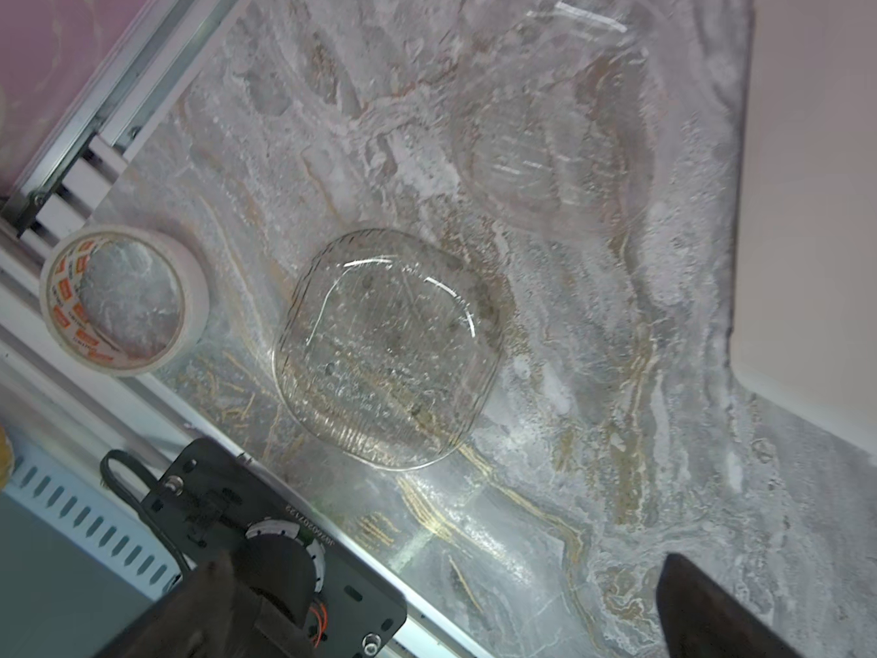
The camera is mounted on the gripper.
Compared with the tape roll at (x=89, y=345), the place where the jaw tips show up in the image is lower.
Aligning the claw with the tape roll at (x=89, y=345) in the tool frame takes 0.226 meters left and 0.049 meters down.
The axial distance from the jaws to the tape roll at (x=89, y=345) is 0.191 meters.
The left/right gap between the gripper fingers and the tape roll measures 0.226 meters left.
